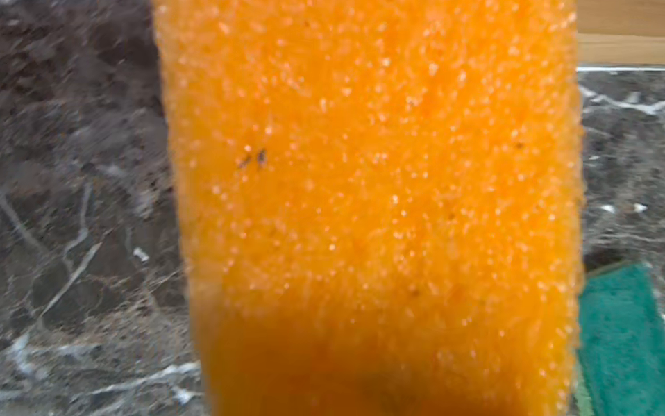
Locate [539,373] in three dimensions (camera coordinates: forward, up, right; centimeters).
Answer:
(7.2, -2.4, 3.3)

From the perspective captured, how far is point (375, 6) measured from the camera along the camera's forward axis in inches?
2.58

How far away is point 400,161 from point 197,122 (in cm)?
2.9

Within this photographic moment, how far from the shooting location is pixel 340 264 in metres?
0.069

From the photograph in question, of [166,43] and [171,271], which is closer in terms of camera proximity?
[166,43]

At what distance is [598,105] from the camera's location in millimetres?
344

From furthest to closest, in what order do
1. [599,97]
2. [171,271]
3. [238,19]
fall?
[599,97]
[171,271]
[238,19]

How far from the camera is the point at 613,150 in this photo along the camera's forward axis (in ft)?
1.114

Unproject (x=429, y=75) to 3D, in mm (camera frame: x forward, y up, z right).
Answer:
(67, 18, 14)

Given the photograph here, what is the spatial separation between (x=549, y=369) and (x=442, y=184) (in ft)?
0.109

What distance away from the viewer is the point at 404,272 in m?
0.070

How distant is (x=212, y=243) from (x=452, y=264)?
3.5cm

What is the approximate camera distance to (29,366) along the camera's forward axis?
281 millimetres

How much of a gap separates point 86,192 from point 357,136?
270 millimetres

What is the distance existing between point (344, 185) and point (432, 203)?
0.013 metres

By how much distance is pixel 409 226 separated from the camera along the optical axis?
0.226ft

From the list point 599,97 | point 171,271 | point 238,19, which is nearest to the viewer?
point 238,19

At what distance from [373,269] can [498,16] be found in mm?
40

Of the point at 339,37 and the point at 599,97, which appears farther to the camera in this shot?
the point at 599,97

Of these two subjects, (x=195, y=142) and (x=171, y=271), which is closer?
(x=195, y=142)

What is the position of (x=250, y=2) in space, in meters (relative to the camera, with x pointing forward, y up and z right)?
(0.065, 0.027, -0.011)

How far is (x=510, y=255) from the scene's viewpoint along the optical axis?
0.229 ft

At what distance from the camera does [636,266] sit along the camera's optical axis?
306mm
